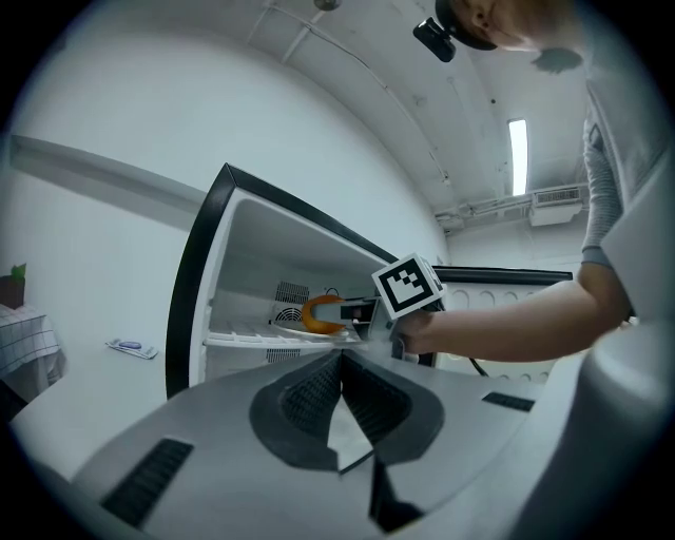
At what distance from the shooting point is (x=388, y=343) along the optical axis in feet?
0.656

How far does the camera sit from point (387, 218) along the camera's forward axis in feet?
4.895

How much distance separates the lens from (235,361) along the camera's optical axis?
278 millimetres

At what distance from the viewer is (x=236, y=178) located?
0.135 meters

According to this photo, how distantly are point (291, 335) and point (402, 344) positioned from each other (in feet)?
0.561

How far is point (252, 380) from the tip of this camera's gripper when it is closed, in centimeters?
6.8

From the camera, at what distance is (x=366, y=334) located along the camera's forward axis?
0.725ft

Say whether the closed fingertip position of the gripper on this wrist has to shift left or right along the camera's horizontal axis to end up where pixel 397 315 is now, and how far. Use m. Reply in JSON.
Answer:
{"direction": "right", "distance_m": 0.064}

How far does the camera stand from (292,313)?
1.257 ft

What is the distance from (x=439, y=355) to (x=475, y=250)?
11.553ft

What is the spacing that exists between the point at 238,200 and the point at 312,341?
215 millimetres

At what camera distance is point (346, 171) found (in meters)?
1.179

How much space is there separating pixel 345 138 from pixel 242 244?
154.7 centimetres

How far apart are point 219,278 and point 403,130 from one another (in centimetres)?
230.6

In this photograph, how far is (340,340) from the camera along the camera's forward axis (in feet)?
0.861

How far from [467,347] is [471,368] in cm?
19.5

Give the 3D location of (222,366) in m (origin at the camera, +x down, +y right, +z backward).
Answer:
(0.201, -0.241, -0.257)

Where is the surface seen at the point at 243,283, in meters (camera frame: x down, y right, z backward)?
(0.029, -0.206, -0.316)

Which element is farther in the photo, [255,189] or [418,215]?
[418,215]

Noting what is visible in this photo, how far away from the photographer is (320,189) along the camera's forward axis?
3.265 feet

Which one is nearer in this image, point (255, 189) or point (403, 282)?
point (255, 189)

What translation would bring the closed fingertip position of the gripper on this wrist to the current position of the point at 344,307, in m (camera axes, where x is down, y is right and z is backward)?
(0.000, 0.001, -0.114)

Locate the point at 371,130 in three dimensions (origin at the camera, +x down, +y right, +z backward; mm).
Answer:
(-1709, 412, -1554)

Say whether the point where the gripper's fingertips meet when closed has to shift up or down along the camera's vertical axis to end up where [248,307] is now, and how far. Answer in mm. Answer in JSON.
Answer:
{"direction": "down", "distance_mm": 29}

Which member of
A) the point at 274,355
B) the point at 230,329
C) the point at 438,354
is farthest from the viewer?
the point at 274,355

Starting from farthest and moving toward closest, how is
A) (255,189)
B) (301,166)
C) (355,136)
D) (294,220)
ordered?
(355,136) > (301,166) > (294,220) > (255,189)
